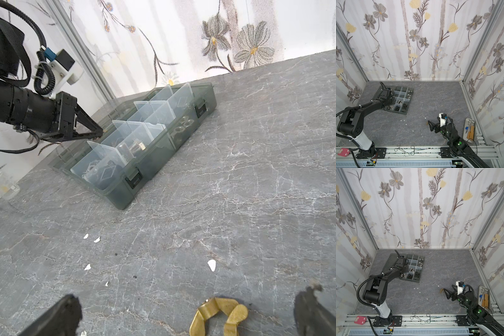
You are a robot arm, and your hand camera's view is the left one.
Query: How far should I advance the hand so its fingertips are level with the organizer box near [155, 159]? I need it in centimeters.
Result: 29.8
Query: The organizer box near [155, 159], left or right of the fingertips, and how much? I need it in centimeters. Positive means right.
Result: -5.0
